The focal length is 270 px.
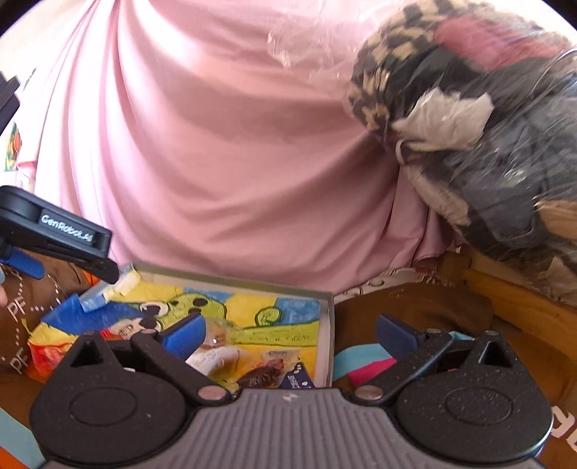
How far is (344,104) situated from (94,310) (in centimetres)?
48.3

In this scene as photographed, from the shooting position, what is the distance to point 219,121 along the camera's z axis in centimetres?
43.3

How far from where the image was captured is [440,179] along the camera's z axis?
0.979 ft

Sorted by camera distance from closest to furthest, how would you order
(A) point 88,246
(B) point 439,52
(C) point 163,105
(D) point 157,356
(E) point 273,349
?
(D) point 157,356
(A) point 88,246
(B) point 439,52
(E) point 273,349
(C) point 163,105

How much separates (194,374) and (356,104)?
1.183ft

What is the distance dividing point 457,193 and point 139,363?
1.119 ft

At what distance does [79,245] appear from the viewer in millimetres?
114

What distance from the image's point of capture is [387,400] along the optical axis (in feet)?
0.177

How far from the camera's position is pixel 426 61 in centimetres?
19.5

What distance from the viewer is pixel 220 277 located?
0.401 metres

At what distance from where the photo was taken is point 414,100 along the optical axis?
22.9cm

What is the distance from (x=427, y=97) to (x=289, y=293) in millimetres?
315

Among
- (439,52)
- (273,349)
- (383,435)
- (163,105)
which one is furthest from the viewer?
(163,105)

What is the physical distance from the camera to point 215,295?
15.68 inches

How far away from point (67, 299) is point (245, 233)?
0.989 feet

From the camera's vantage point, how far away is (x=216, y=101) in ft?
1.378

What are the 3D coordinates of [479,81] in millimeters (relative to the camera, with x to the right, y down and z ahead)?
(185, -166, 174)

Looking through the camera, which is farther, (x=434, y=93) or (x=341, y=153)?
(x=341, y=153)

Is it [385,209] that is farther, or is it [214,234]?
[385,209]

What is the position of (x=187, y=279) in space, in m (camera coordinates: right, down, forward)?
(-0.168, 0.046, 0.411)

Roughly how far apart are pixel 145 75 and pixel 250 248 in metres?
0.425

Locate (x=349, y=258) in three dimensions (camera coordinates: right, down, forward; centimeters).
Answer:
(9.7, 1.3, 43.9)

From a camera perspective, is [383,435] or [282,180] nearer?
[383,435]
